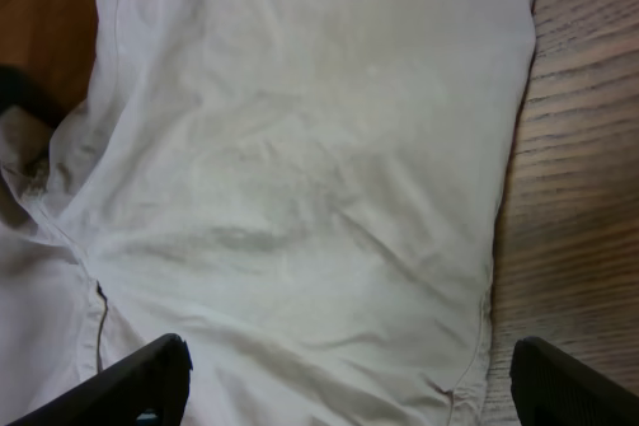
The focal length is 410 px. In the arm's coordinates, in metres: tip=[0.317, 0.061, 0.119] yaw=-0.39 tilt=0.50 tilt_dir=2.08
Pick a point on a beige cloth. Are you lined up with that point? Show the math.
Beige cloth: at (289, 171)
Going straight down, the gripper lands at: (448, 246)
Gap right in the image ≈ -0.095 m
Gap up in the image ≈ 0.037 m
Image right, in the arm's axes = (cos(yaw), sin(yaw)) = (cos(-0.39), sin(-0.39)) = (0.925, -0.380)
Image up, in the arm's axes = (-sin(yaw), cos(yaw)) = (0.380, 0.925)
Move = gap right * image right + gap up * image up = -0.095 * (0.925, -0.380) + 0.037 * (0.380, 0.925) = (-0.074, 0.070) m
Goal = tip + move = (0.317, 0.061) + (-0.074, 0.070) = (0.243, 0.131) m
Length of the move = sqrt((-0.074)^2 + 0.070^2) = 0.102 m
Lined up (within 0.02 m)? 0.102 >= 0.02, so no
